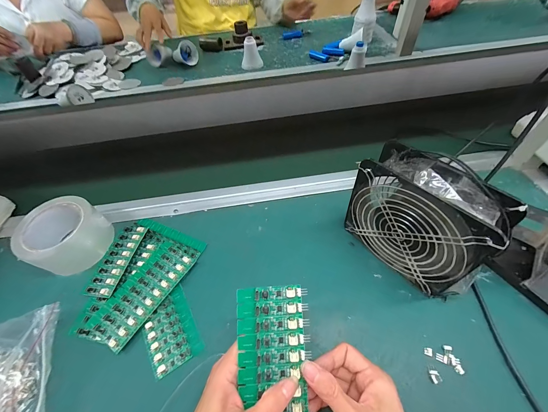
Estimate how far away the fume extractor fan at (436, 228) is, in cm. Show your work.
Edges: (362, 160), (500, 254)
Actual size ≈ 20.4 cm
Apparent size = √((500 - 362)² + (254 - 160)²) = 167 px
Focal length ≈ 250 px
Depth = focal length · actual size / apparent size = 250 · 20.4 / 167 = 30.5 cm
